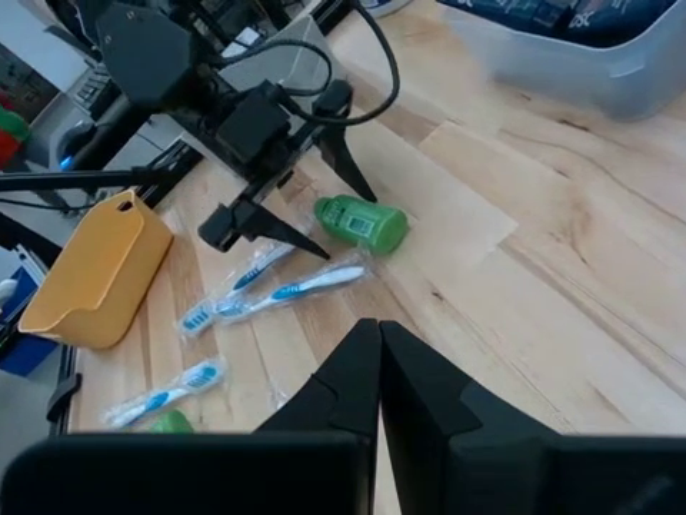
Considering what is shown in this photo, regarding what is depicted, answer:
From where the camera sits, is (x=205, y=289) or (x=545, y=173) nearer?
(x=545, y=173)

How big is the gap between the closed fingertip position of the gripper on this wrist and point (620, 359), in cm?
18.2

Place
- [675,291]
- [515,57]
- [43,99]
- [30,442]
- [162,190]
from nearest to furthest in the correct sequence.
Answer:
[675,291] → [515,57] → [162,190] → [30,442] → [43,99]

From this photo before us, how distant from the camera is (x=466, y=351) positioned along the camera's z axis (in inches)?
11.23

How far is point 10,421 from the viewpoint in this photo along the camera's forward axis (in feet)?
8.770

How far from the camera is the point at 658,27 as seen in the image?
253 mm

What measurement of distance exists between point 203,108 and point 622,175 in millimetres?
308

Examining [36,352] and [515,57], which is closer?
[515,57]

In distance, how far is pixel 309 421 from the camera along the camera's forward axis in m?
0.061

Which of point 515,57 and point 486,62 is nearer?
point 515,57

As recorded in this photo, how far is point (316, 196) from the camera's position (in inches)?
18.88

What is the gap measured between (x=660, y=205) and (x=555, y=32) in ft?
0.540

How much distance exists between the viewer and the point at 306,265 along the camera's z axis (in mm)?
424

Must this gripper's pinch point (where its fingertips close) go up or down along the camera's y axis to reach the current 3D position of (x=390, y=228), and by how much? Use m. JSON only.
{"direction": "up", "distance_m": 0.042}

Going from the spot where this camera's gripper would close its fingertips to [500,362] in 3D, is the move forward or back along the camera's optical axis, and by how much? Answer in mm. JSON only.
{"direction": "forward", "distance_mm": 159}

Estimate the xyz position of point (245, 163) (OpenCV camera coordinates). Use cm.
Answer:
(-7.6, -7.3, 35.9)

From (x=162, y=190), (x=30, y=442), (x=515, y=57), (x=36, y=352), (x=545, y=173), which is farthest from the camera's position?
(x=36, y=352)

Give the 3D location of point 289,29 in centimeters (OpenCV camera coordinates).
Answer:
(-6.7, -28.3, 57.4)

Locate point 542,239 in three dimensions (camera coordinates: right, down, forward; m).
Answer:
(0.127, -0.011, 0.296)

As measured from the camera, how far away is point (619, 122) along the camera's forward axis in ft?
1.014

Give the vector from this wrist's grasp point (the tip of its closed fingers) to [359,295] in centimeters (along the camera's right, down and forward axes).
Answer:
(0.4, 1.1, 25.6)

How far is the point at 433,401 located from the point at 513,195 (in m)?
0.291

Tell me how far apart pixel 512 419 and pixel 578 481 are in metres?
0.026

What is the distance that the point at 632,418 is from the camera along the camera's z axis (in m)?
0.216

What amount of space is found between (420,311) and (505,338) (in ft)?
0.209

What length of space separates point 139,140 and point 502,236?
1016 millimetres

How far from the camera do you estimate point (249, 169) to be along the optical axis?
14.97 inches
